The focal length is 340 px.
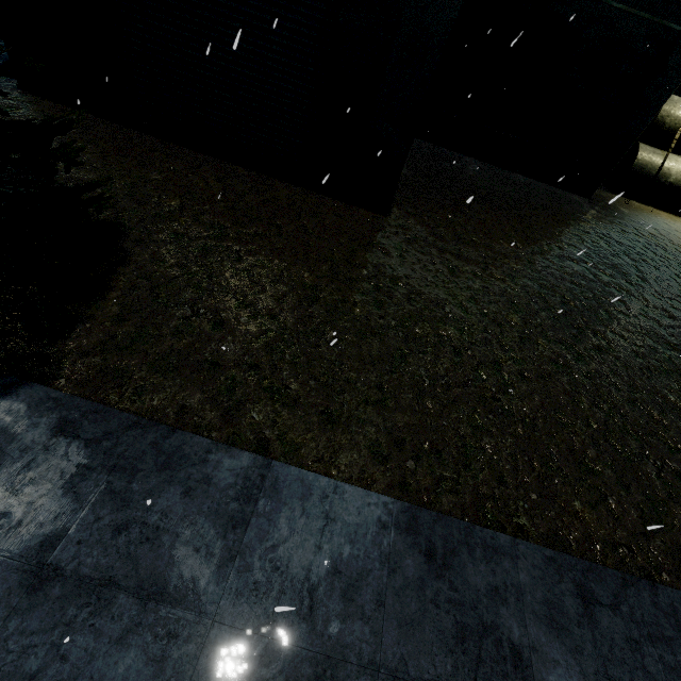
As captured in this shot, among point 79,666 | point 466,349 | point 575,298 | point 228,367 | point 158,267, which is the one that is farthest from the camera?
point 575,298

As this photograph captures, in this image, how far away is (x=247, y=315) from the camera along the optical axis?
475cm

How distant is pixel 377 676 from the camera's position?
245cm

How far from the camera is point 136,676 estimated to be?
2.16 meters

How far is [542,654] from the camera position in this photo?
2779 millimetres

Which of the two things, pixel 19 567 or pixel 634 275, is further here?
pixel 634 275

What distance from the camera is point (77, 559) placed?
2473mm

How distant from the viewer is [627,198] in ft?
52.2

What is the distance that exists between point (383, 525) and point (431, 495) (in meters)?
0.74

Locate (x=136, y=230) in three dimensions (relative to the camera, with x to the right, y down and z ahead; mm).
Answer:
(-3238, -1750, 5410)

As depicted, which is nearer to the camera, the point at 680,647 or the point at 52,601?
the point at 52,601

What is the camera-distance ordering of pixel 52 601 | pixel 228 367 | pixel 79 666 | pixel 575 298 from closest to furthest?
pixel 79 666 < pixel 52 601 < pixel 228 367 < pixel 575 298

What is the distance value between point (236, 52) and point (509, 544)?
31.3 ft

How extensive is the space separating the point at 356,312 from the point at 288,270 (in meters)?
1.36

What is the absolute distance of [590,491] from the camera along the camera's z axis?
4172mm

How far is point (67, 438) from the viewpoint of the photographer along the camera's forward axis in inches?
118

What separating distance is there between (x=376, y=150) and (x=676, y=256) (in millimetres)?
11584

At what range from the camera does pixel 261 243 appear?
603 centimetres

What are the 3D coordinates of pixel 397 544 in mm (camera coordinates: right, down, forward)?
(515, 1842, 3078)

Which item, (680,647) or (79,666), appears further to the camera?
(680,647)

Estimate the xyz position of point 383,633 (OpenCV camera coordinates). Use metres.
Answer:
(0.33, 2.25, 2.62)

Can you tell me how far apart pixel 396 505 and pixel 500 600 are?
3.72 ft

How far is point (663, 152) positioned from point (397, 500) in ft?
67.6
